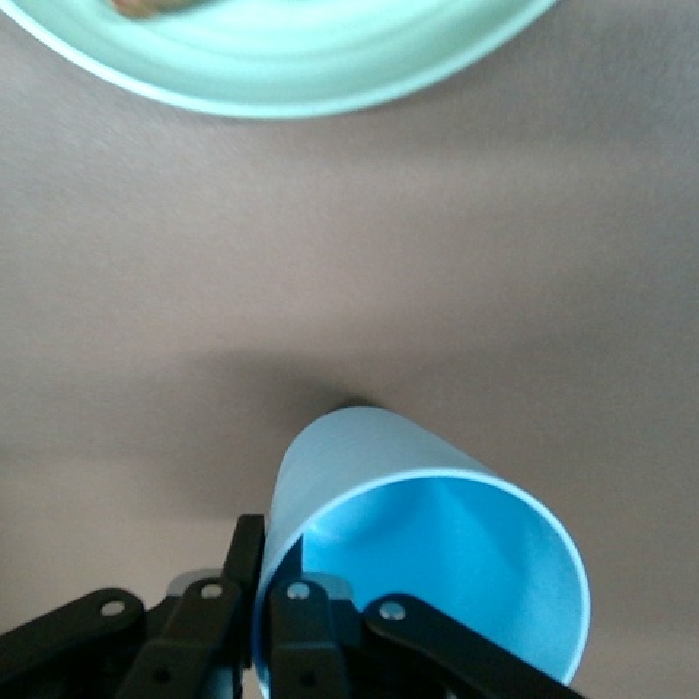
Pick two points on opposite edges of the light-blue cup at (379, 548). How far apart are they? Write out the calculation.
Actual size: about 7.1 cm
Edges: (263, 553), (570, 541)
Size in the image = sqrt((570 - 263)^2 + (553 - 541)^2) = 307 px
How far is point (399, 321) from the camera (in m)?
0.190
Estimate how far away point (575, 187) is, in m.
0.167
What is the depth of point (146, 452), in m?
0.222
